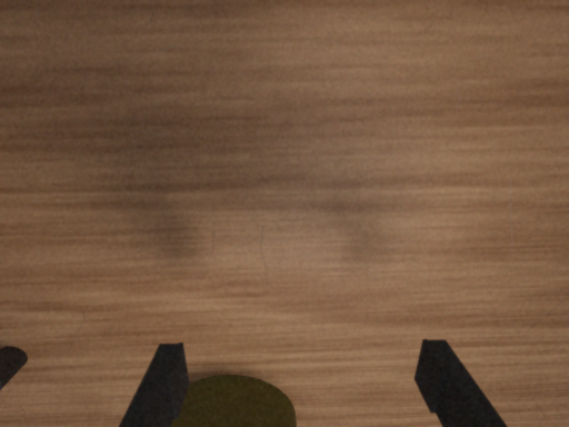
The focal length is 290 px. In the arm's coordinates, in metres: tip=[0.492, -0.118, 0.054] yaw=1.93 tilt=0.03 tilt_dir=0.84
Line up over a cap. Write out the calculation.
Cap: at (10, 363)
Going straight down, the gripper lands at: (293, 275)
Gap right in the image ~ -0.185 m
Gap up in the image ~ -0.057 m
Image right, in the arm's axes = (cos(yaw), sin(yaw)) = (cos(1.93), sin(1.93)) = (-0.352, 0.936)
Image up, in the arm's axes = (-sin(yaw), cos(yaw)) = (-0.936, -0.352)
Move = gap right * image right + gap up * image up = -0.185 * (-0.352, 0.936) + (-0.057) * (-0.936, -0.352) = (0.118, -0.153) m
Target = tip + move = (0.492, -0.118) + (0.118, -0.153) = (0.610, -0.271) m
Distance to move = sqrt(0.118**2 + (-0.153)**2) = 0.193 m
Already lined up (within 0.02 m)? 0.193 >= 0.02, so no
